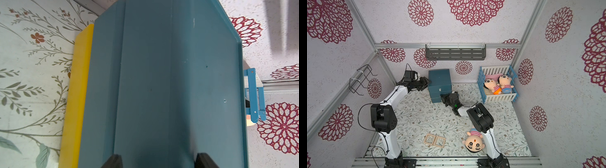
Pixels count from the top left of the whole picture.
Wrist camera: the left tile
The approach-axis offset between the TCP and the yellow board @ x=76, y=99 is 9.3 centimetres.
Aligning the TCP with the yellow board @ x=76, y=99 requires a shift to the left.
